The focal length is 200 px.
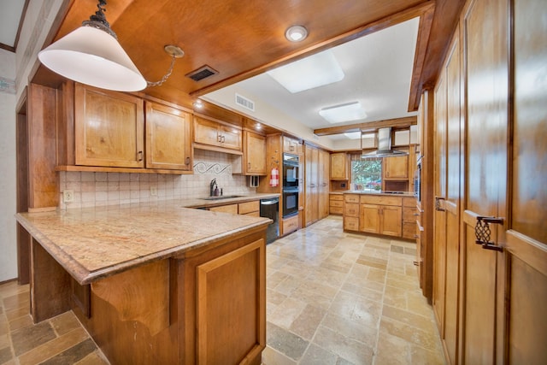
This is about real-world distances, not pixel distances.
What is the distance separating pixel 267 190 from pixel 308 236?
1.31 meters

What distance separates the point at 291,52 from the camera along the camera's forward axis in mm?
1566

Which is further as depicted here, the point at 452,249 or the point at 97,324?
the point at 97,324

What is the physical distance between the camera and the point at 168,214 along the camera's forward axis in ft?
5.26

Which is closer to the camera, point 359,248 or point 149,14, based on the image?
point 149,14

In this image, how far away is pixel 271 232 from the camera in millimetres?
3795

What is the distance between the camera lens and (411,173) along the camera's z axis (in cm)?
512

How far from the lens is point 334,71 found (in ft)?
7.80

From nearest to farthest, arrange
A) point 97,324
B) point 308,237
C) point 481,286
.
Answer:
point 481,286 → point 97,324 → point 308,237

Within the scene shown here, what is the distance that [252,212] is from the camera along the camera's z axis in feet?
11.0

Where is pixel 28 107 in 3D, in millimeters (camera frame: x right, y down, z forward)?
(-2151, -661, 1782)

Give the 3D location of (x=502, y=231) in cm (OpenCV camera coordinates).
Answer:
(72, 15, 64)

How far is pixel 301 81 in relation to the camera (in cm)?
260

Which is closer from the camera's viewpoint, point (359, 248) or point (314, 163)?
point (359, 248)

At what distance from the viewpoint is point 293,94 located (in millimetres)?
3146

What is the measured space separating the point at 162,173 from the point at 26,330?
172cm

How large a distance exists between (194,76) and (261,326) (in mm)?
2113

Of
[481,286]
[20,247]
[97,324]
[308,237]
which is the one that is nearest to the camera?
[481,286]

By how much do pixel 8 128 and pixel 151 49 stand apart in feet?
7.30

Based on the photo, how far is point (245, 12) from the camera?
1180 millimetres

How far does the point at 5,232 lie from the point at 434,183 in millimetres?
4485

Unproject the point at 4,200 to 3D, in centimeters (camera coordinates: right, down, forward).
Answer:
(-301, 20, 227)

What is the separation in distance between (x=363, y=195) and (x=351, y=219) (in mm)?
586
